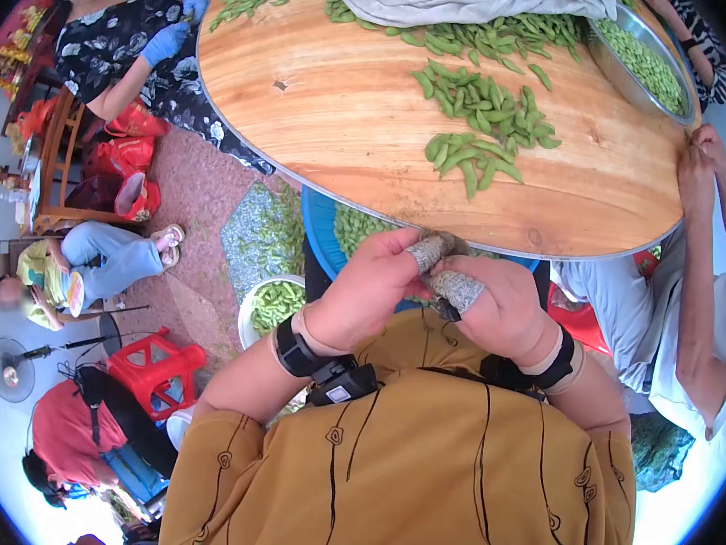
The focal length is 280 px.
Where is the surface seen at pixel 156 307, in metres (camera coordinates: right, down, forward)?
(-1.246, 0.220, 1.344)

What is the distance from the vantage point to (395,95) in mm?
281

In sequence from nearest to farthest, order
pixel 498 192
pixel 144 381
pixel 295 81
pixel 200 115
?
pixel 498 192
pixel 295 81
pixel 200 115
pixel 144 381

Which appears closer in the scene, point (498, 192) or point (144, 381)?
point (498, 192)

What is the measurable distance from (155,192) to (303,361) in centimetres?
166.0

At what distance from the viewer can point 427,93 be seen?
26.8cm

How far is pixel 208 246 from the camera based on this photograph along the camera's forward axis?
4.022 feet

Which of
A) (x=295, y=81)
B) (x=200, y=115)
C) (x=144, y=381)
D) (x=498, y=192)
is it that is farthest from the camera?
(x=144, y=381)

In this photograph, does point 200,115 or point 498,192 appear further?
point 200,115

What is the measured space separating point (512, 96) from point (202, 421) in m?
0.494

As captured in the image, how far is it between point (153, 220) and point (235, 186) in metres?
0.698

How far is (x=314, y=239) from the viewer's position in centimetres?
45.9

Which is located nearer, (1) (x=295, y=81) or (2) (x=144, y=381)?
(1) (x=295, y=81)

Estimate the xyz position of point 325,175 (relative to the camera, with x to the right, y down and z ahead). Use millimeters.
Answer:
(-42, -109, 301)

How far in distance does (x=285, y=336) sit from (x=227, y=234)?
1.126 meters

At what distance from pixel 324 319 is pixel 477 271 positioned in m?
0.124

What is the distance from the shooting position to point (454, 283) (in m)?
0.186

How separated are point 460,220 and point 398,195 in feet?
0.230

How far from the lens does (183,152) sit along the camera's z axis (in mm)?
1231

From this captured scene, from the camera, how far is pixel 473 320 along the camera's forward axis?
17.9 cm

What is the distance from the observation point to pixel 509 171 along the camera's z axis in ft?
0.851

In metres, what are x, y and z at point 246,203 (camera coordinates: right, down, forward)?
(-0.530, -0.313, 1.166)

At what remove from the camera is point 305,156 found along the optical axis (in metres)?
0.304
